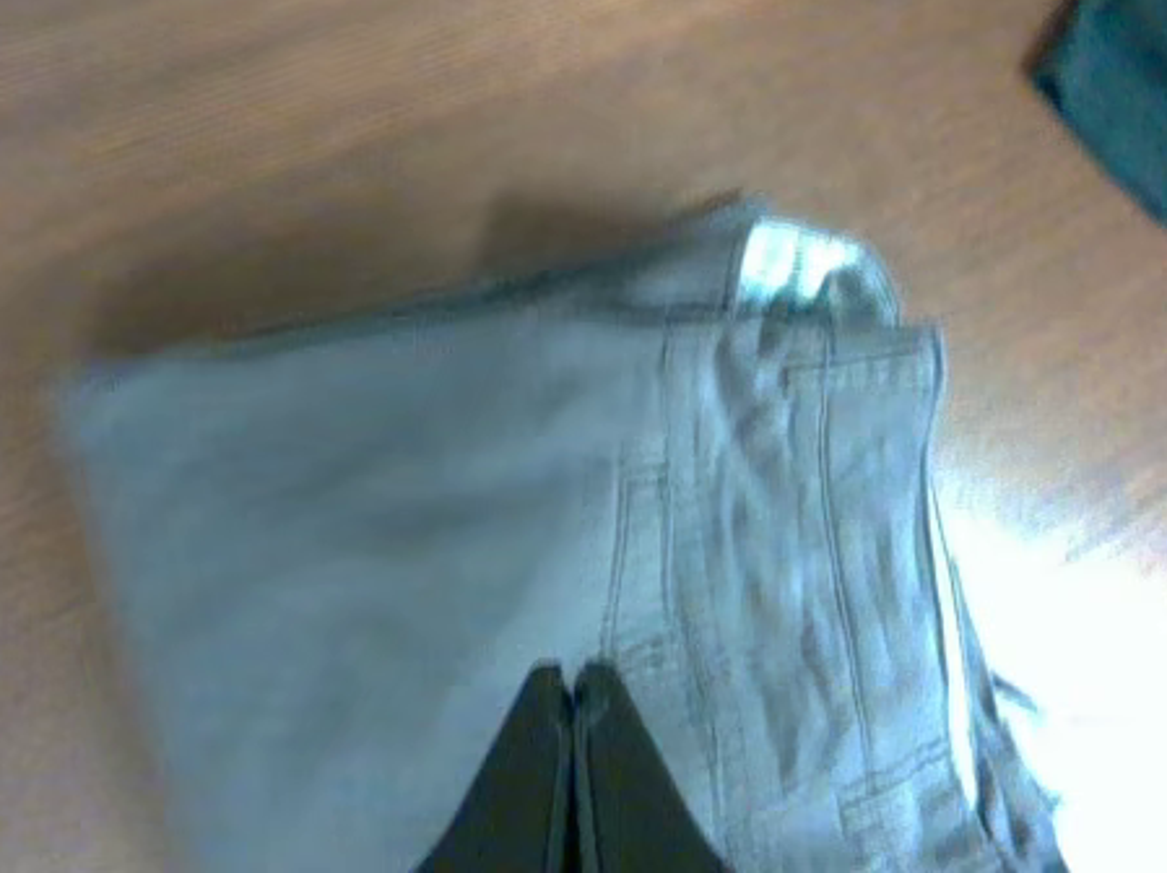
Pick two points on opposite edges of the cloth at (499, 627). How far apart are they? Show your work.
True span ≈ 26.5 cm
Opposite edges: (150, 709), (937, 526)
Span in the image = √((937 - 150)² + (709 - 526)²) = 808 px
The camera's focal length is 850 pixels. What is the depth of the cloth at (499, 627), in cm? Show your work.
Distance = focal length × true span / span in the image = 850 × 26.5 / 808 = 27.9 cm
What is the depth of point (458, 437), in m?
0.255
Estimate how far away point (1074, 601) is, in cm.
36.0
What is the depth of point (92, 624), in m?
0.242
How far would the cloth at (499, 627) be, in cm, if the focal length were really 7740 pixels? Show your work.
Distance = focal length × true span / span in the image = 7740 × 26.5 / 808 = 253.8 cm
